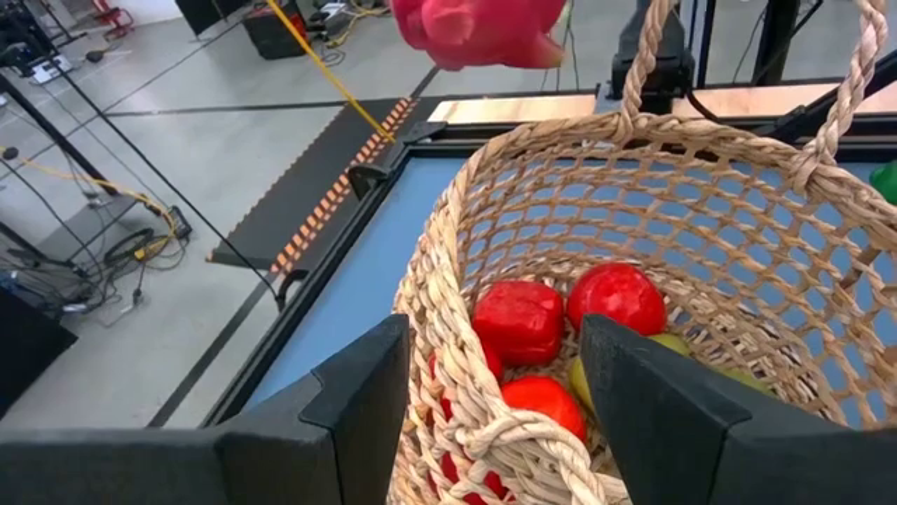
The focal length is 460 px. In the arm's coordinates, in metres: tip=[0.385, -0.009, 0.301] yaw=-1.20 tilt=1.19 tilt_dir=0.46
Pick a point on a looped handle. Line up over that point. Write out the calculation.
Looped handle: pixel (526, 448)
Going straight down, the gripper lands at: (533, 490)
Error right in the image ≈ 0.000 m
Error up in the image ≈ 0.010 m
Image right, in the arm's axes = (cos(yaw), sin(yaw)) = (cos(-1.20), sin(-1.20)) = (0.362, -0.932)
Image up, in the arm's axes = (-sin(yaw), cos(yaw)) = (0.932, 0.362)
Move = error right * image right + error up * image up = 0.000 * (0.362, -0.932) + 0.010 * (0.932, 0.362) = (0.009, 0.004) m
Goal = tip + move = (0.385, -0.009) + (0.009, 0.004) = (0.394, -0.005) m
Length of the move = sqrt(0.009^2 + 0.004^2) = 0.010 m
Already lined up (within 0.02 m)? 0.010 < 0.02, so yes
